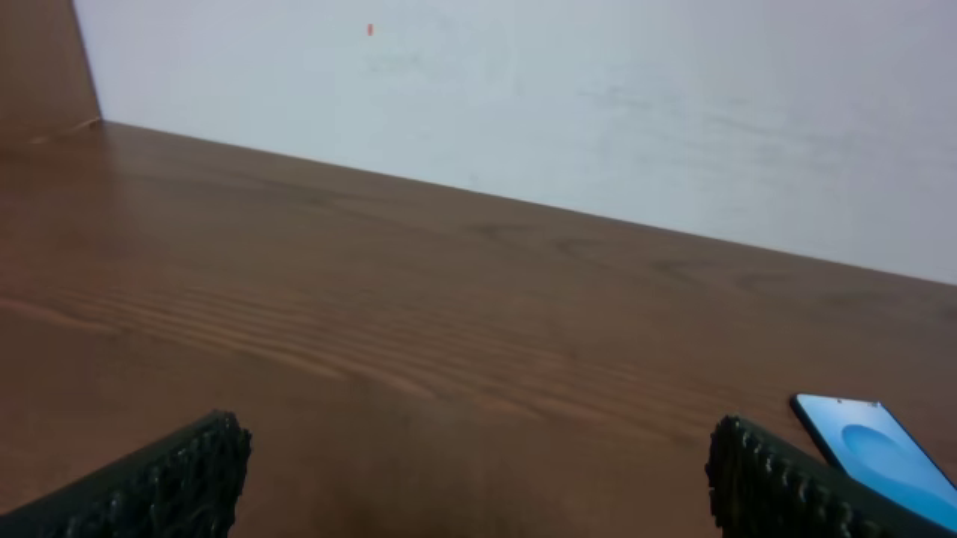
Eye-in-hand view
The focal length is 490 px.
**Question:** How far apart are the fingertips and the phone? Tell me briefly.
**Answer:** From the fingertips, the distance to the phone comes to 36.8 cm.

